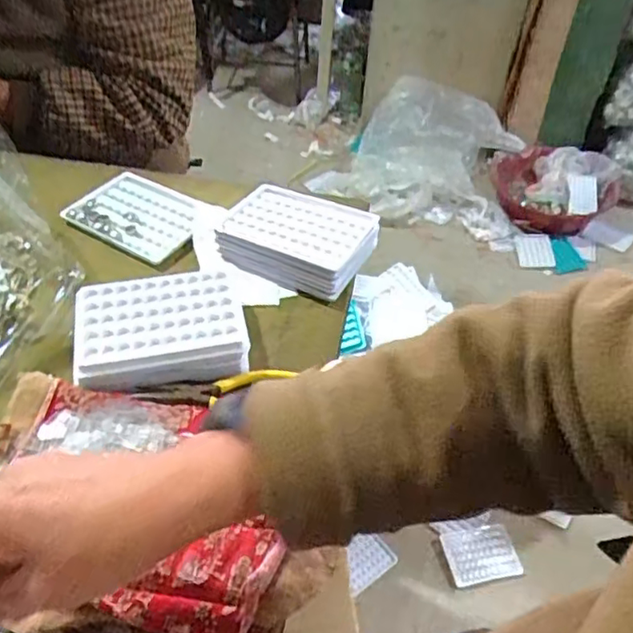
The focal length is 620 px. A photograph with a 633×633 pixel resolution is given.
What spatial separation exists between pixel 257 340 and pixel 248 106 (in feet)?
6.08

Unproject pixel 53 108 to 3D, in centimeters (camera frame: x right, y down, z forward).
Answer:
(-32.0, -25.3, 75.8)

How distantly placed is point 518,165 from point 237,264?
4.992ft

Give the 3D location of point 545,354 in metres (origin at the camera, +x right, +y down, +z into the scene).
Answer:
(0.106, 0.018, 0.288)

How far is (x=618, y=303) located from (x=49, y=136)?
0.71 metres

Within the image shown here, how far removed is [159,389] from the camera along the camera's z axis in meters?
0.46

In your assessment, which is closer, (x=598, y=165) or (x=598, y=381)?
(x=598, y=381)

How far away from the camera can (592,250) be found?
1758 millimetres

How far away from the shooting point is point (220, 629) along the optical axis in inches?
13.77

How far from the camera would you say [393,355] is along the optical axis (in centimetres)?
31.2

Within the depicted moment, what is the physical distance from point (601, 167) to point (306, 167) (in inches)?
35.32

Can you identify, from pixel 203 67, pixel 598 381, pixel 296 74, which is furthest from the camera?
pixel 296 74

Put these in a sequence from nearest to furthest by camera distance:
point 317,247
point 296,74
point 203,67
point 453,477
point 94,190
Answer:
point 453,477 < point 317,247 < point 94,190 < point 203,67 < point 296,74

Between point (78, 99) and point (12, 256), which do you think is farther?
point (78, 99)

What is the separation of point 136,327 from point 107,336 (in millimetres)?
22

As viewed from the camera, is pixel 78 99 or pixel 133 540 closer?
pixel 133 540

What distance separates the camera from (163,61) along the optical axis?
31.66 inches

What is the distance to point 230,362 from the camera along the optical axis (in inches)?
18.61

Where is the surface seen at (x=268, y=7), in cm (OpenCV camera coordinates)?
(-15.7, -100.3, 202.1)

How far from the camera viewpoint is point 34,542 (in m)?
0.27

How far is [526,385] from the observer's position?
0.952 ft

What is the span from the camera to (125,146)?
31.55 inches

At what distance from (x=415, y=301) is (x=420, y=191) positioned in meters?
0.85
